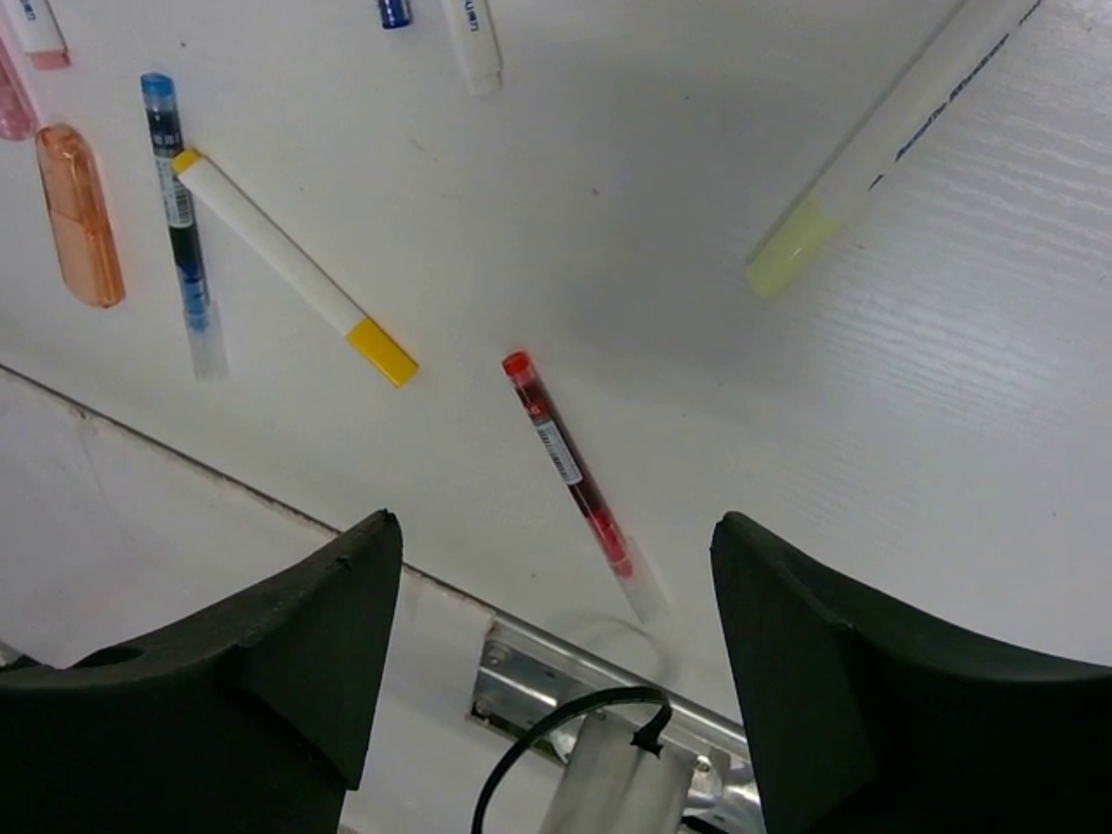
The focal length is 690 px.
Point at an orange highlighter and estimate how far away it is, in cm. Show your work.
Pixel: (75, 200)
Edge pixels: (59, 125), (98, 305)
Span in pixels = √((98 − 59)² + (305 − 125)²) = 184 px
Actual span ≈ 8.1 cm
Depth = focal length × actual span / span in pixels = 690 × 8.1 / 184 = 30.4 cm
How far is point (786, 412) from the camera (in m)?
0.232
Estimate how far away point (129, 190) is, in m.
0.292
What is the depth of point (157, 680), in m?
0.062
